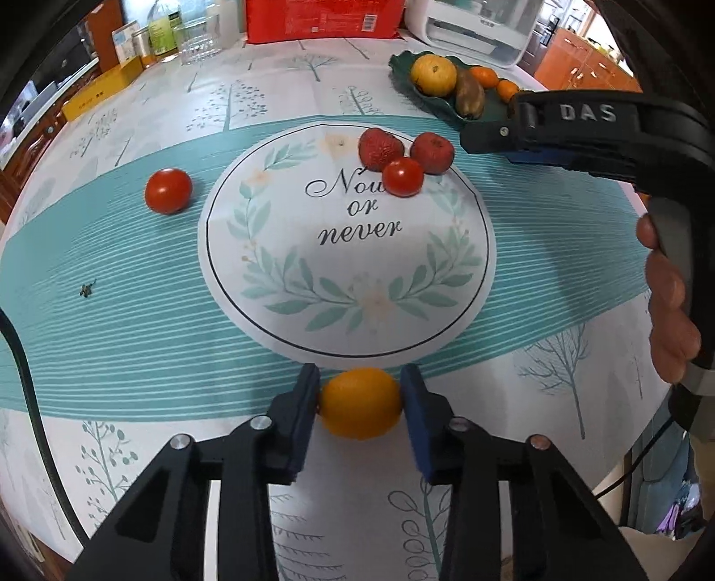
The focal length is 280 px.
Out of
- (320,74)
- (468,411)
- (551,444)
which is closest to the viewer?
(551,444)

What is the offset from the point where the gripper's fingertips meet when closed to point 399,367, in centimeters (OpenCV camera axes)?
(2.3, -0.1, 0.8)

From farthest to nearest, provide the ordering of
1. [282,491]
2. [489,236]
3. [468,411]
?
[489,236]
[468,411]
[282,491]

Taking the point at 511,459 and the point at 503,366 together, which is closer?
the point at 511,459

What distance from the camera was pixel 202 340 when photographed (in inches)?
5.16

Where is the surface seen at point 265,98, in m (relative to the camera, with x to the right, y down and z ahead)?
(-0.094, -0.212, 0.216)

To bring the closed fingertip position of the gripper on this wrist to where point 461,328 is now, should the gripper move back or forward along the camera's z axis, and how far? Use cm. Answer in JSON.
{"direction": "forward", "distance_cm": 2.0}

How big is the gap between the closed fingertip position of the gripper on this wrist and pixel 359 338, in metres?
0.020

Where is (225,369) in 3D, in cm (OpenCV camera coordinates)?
(-6.7, 3.4, 12.8)

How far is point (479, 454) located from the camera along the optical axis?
0.205ft

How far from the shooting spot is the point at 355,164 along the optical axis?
0.187 metres

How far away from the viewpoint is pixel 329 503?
110mm

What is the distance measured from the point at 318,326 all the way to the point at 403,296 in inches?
1.97

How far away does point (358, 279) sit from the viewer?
15.3 centimetres

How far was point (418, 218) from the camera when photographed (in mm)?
174

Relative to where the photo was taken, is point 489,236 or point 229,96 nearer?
point 489,236

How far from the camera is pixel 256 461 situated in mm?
62

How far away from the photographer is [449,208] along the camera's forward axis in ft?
0.595

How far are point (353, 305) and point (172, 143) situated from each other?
23.2 cm

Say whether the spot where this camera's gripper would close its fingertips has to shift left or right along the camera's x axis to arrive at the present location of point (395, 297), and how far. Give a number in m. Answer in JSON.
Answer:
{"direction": "right", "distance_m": 0.022}

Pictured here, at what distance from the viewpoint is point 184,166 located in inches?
6.83

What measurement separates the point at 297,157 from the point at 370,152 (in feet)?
0.186

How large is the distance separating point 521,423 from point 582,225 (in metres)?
0.218

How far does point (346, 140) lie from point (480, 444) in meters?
0.222

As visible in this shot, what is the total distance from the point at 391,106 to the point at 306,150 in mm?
118

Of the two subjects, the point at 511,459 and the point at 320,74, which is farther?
the point at 320,74

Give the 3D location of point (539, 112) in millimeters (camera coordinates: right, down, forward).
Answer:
(66, -68, 64)
